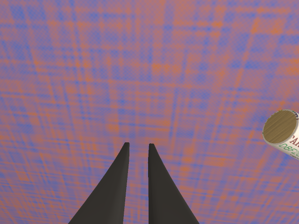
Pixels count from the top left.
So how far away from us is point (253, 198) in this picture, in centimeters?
That's 17.8 cm.
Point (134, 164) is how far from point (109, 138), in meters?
Around 0.031 m.
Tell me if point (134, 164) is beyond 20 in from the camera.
nope
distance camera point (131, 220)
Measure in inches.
8.5 in, roughly.
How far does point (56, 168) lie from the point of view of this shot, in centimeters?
About 17.7 cm.
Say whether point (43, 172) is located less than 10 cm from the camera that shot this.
nope
